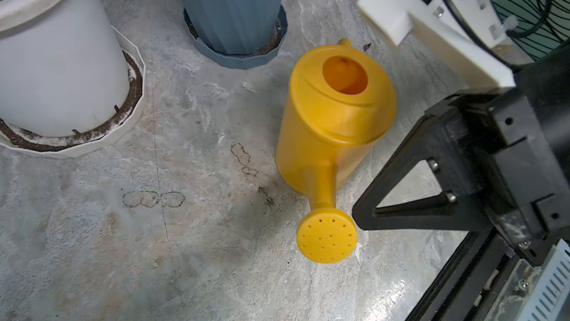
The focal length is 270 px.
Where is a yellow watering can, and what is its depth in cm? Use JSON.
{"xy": [340, 103], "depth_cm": 20.0}
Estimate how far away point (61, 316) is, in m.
0.24
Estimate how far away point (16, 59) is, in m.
0.19
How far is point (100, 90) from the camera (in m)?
0.26
